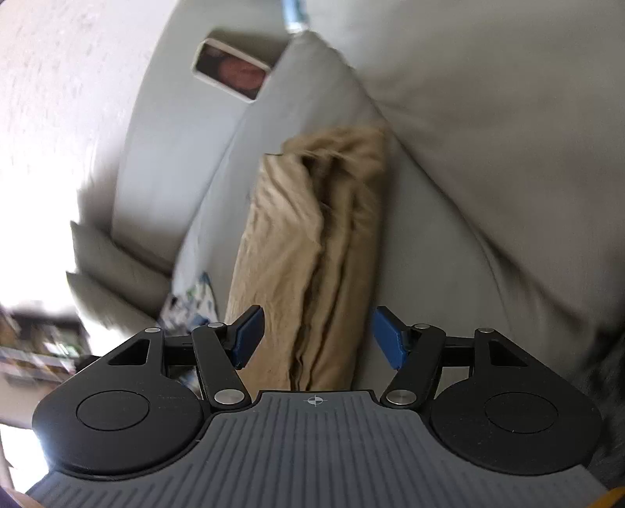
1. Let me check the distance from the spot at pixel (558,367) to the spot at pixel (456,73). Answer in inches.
7.3 inches or so.
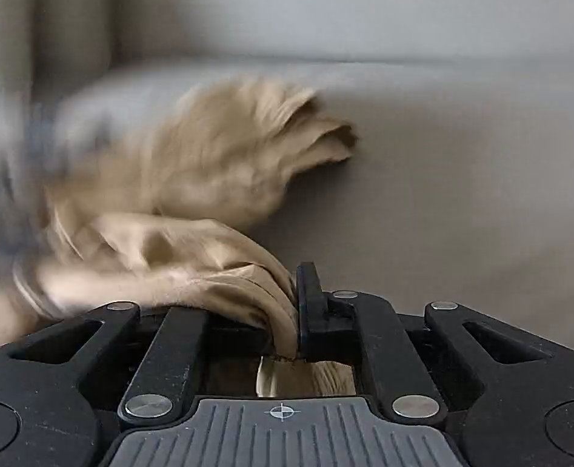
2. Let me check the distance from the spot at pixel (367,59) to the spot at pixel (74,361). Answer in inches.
22.1 inches or so.
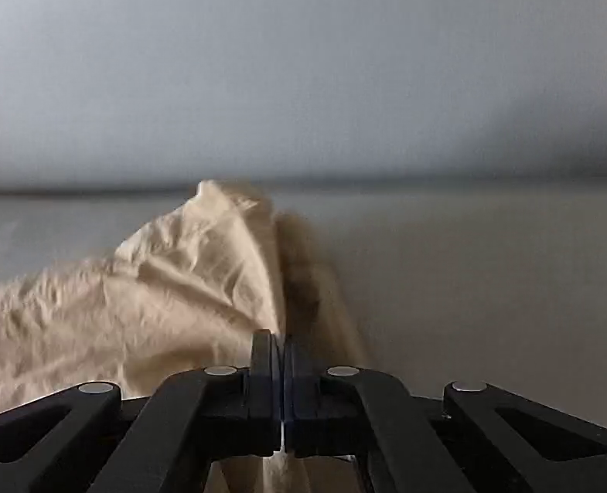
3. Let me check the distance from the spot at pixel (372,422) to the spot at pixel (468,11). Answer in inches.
6.8 inches or so.
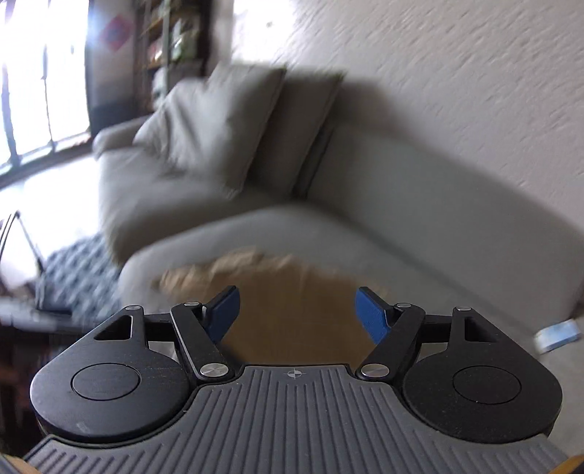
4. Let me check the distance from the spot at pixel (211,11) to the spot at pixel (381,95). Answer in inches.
56.2 inches or so.
